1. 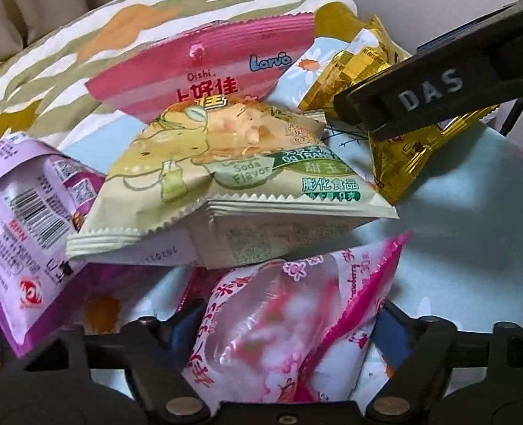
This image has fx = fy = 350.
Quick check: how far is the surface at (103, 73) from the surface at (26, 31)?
1221 mm
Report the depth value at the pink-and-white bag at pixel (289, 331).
107 mm
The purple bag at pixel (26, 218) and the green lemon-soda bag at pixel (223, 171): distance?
87 mm
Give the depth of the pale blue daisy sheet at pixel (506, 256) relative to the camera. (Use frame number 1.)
147 mm
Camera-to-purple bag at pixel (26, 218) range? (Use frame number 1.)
121 mm
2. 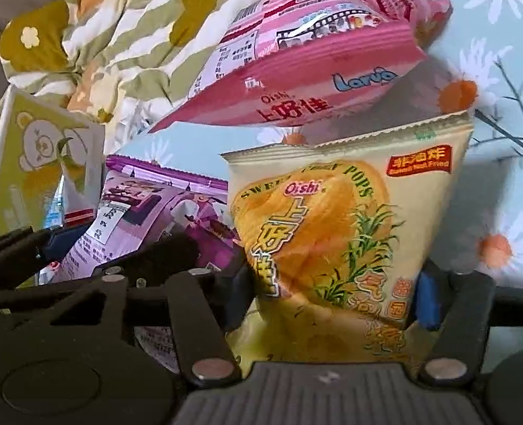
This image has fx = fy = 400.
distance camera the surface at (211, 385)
61 mm
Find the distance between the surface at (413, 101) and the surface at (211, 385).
162 mm
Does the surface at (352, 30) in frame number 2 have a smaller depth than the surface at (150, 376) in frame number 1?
nope
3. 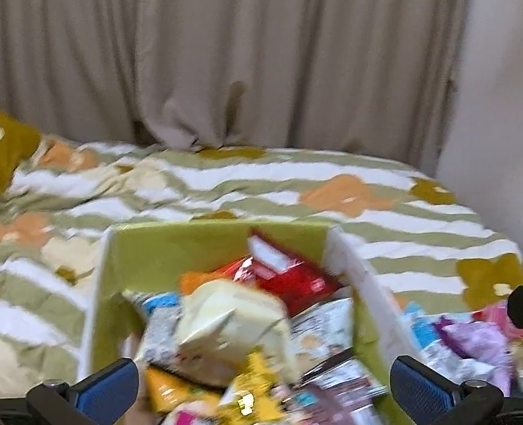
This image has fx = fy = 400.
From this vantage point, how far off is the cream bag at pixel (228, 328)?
283 mm
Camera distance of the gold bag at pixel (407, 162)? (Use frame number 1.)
166 mm
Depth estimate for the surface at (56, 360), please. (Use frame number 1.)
80 mm
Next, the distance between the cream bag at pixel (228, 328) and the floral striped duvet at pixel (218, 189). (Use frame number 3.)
882 mm
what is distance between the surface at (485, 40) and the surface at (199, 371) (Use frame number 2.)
182 mm
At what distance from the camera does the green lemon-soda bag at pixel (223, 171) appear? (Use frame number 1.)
116 mm
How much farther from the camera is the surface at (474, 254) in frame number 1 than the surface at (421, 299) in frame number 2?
51 mm
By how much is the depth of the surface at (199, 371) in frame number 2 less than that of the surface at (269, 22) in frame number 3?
1224 mm
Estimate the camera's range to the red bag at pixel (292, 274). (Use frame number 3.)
371 mm
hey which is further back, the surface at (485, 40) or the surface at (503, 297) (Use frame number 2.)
the surface at (485, 40)
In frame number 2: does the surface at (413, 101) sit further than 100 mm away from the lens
yep
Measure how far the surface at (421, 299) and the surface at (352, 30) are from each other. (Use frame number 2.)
90 mm
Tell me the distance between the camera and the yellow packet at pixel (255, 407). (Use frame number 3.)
210 mm
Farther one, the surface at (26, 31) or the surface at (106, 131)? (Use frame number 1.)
the surface at (26, 31)
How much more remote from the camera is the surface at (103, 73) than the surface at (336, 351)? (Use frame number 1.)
38 mm
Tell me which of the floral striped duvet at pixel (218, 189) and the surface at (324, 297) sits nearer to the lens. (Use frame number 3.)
the surface at (324, 297)
